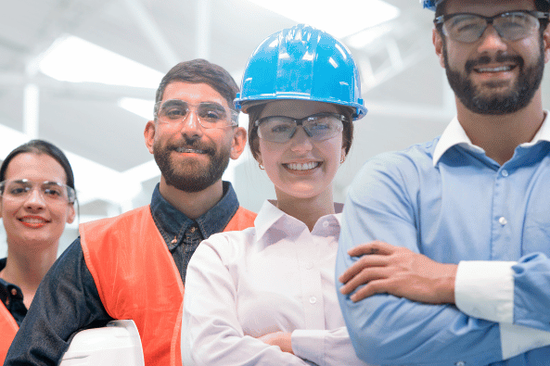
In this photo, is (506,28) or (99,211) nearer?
(506,28)

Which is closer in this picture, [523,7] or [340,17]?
[523,7]

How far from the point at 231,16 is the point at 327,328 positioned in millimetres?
8848

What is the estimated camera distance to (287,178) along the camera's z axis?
2.28 metres

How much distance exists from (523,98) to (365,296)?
48 cm

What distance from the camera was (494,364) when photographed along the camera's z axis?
1.80 meters

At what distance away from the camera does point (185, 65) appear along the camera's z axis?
270 centimetres

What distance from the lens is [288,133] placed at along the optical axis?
229 cm

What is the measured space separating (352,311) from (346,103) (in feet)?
2.04

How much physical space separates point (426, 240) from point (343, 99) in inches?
19.2

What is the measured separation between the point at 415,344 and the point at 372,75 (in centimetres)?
1004

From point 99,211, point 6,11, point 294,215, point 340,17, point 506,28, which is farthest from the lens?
point 6,11

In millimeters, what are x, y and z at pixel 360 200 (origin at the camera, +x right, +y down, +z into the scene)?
(159, 33, 1970)

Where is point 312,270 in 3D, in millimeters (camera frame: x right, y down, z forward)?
(78, 184, 2209)

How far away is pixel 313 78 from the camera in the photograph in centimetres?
229

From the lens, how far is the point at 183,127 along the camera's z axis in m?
2.63

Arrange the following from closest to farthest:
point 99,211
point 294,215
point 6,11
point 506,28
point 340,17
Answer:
1. point 506,28
2. point 294,215
3. point 99,211
4. point 340,17
5. point 6,11

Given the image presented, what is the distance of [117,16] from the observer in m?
12.4

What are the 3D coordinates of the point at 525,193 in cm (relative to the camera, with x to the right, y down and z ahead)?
(46, 2, 193)

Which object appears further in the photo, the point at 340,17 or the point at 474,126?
the point at 340,17

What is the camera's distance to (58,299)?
2.48 m

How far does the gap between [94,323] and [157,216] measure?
1.04 ft

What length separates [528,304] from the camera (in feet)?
5.66
